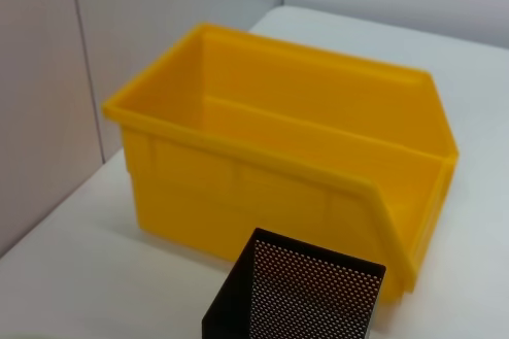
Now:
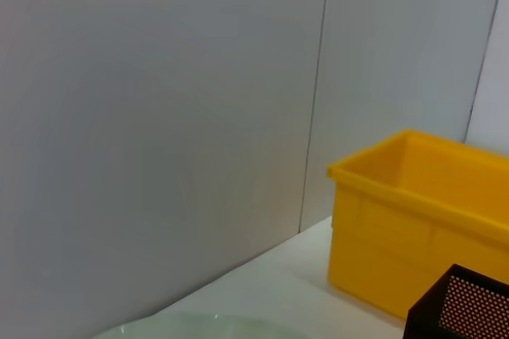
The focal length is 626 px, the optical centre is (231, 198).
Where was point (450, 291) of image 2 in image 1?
[258, 256]
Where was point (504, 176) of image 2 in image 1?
[315, 72]
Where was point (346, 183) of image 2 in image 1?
[128, 124]
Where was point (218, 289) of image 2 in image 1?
[4, 268]
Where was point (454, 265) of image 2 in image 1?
[257, 229]
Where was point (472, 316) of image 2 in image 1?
[286, 281]
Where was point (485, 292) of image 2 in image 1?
[296, 255]
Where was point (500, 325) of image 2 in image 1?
[317, 287]
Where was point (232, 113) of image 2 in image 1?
out of view
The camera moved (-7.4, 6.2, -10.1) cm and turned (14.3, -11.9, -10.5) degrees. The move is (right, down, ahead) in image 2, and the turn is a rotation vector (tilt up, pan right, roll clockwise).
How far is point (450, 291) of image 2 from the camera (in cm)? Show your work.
In image 1: (258, 256)
Lens distortion: small
Corrected for the turn = (258, 256) rotated by (-14.3, 11.9, 10.5) degrees = (369, 442)
Shift in y = 442 - 291 = 151 px
Pixels from centre = 442 - 198 = 244 px
Depth = (focal length * move down - pixels from centre * move ahead) / shift = (626 * 6.2 - 244 * (-10.1)) / 151 = (3881.2 - (-2464.4)) / 151 = 6345.6 / 151 = 42.0 cm
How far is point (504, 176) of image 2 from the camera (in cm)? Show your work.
In image 1: (315, 72)
Lens distortion: small
Corrected for the turn = (315, 72) rotated by (-14.3, 11.9, 10.5) degrees = (459, 257)
Shift in y = 257 - 176 = 81 px
Pixels from centre = 257 - 198 = 59 px
Depth = (focal length * move down - pixels from centre * move ahead) / shift = (626 * 6.2 - 59 * (-10.1)) / 81 = (3881.2 - (-595.9)) / 81 = 4477.1 / 81 = 55.3 cm
